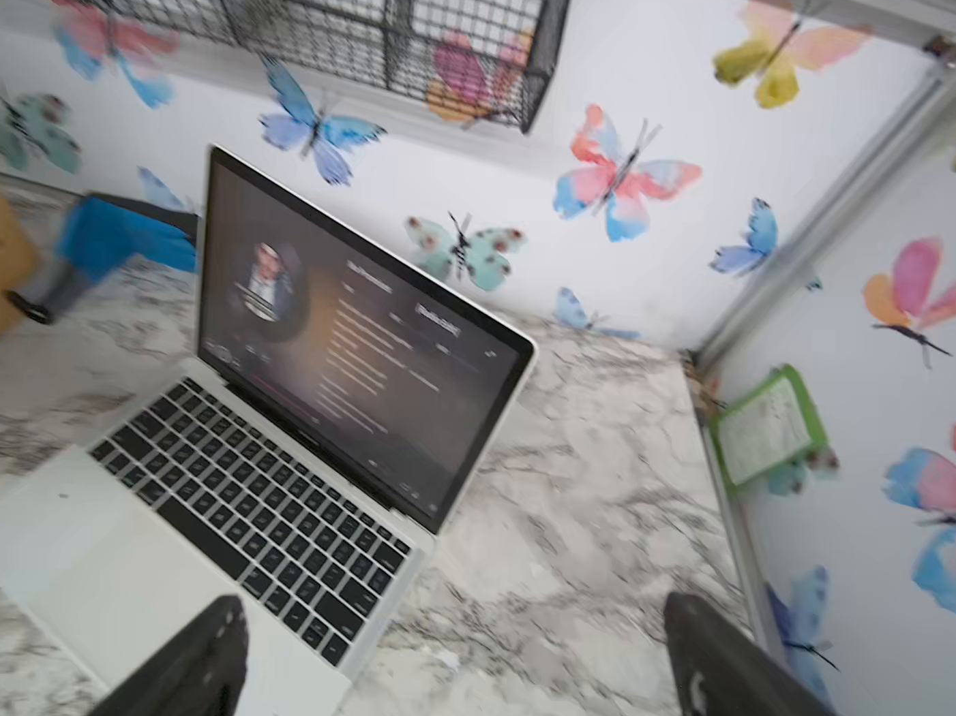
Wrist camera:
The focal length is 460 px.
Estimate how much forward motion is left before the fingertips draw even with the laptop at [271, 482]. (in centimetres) 26.1
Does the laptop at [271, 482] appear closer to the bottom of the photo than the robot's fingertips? no
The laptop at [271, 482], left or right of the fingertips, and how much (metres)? 0.159 to the left
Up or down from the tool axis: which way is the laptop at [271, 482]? down
